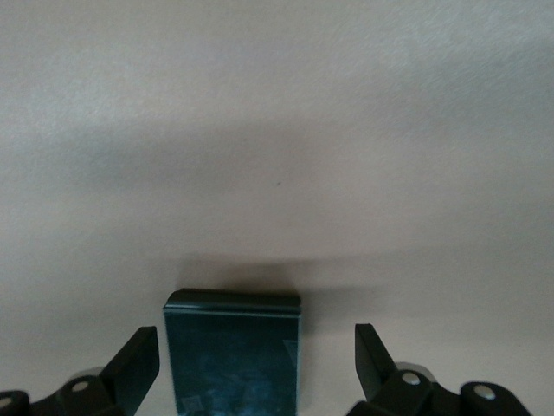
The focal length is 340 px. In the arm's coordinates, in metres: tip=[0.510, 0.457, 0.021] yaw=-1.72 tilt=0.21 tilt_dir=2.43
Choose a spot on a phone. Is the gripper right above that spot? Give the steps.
Phone: pixel (232, 351)
Going straight down, the gripper lands at: (258, 327)
Gap right in the picture: about -0.014 m
Gap up in the picture: about -0.016 m
Picture right, in the arm's axes = (cos(yaw), sin(yaw)) = (cos(-1.72), sin(-1.72)) = (-0.149, -0.989)
Picture up, in the arm's axes = (-sin(yaw), cos(yaw)) = (0.989, -0.149)
Move = gap right * picture right + gap up * picture up = -0.014 * (-0.149, -0.989) + (-0.016) * (0.989, -0.149) = (-0.014, 0.016) m
Target = tip + move = (0.510, 0.457) + (-0.014, 0.016) = (0.496, 0.473) m
Distance to move = sqrt((-0.014)^2 + 0.016^2) = 0.021 m
Lined up (within 0.02 m)? 0.021 >= 0.02, so no
